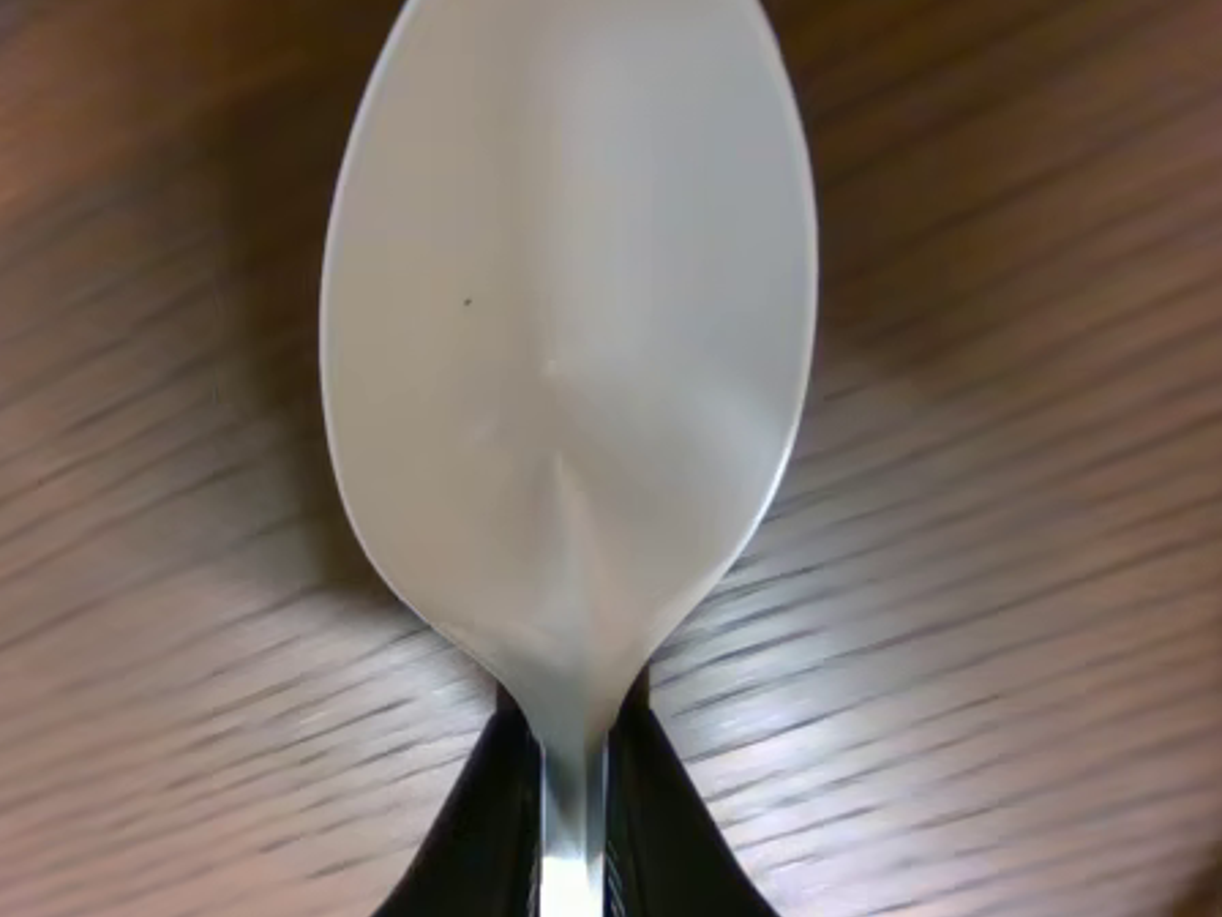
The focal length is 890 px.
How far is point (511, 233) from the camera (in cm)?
7.1
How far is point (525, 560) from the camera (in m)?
0.084
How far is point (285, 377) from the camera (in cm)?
8.0
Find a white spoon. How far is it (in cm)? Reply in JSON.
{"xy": [571, 304], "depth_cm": 7.3}
